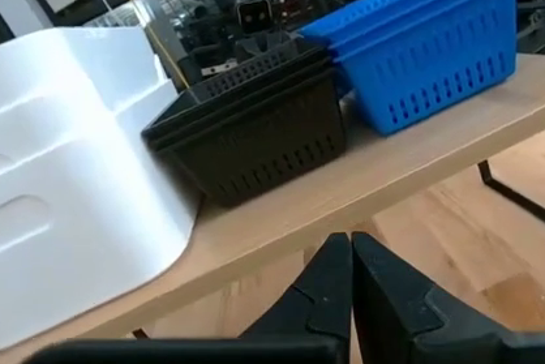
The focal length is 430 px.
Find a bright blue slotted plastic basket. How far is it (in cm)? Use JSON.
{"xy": [429, 54], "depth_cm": 24.0}
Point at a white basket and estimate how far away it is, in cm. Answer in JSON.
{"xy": [41, 214], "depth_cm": 20.0}
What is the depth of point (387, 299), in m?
0.07
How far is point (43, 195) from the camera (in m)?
0.20
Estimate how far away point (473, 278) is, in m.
0.34
